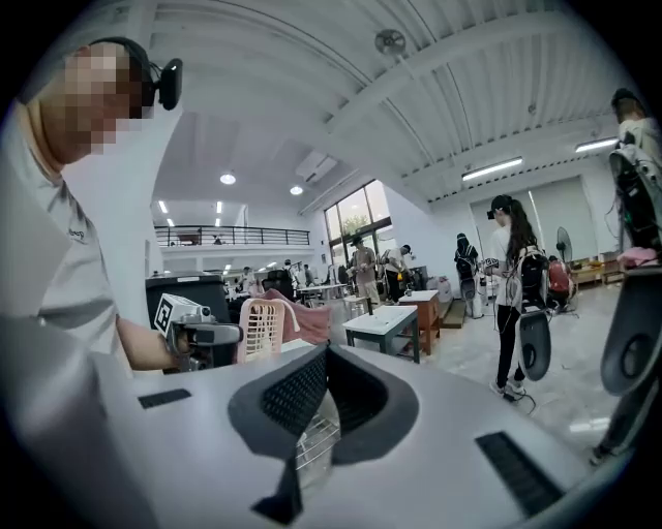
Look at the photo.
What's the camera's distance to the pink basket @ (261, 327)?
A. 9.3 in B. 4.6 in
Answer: A.
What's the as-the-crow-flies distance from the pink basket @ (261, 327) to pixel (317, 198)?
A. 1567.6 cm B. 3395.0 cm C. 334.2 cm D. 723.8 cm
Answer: D.
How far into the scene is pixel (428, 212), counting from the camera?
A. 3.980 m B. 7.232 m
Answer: A.
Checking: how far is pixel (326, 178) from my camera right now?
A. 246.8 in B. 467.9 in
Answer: A.
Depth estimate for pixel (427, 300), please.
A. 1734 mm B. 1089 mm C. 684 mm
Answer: A.
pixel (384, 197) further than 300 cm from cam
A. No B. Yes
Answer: B.
